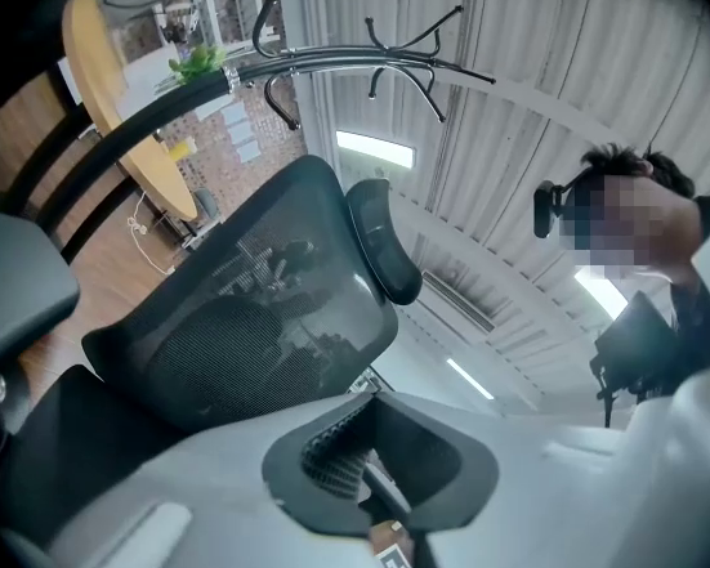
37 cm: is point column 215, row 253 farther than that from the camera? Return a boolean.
false
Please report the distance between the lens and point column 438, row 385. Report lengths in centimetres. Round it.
About 353 cm from the camera.
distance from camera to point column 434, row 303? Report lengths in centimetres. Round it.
Around 299 cm.
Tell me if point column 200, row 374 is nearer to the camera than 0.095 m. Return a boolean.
false
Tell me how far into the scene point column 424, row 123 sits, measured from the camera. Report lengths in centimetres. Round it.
Depth: 169 cm.
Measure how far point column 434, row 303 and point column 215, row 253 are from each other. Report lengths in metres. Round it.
My estimate is 3.15 m.
